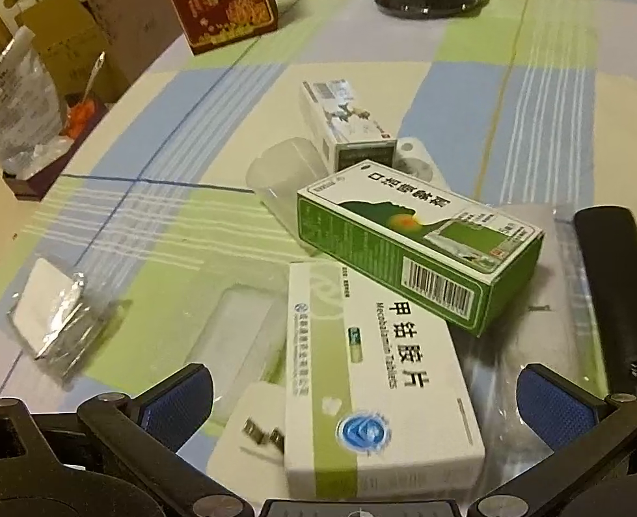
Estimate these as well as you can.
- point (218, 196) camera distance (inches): 14.2
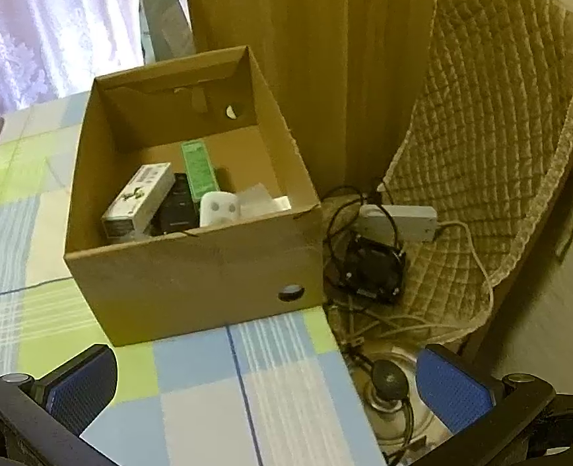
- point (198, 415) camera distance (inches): 15.7
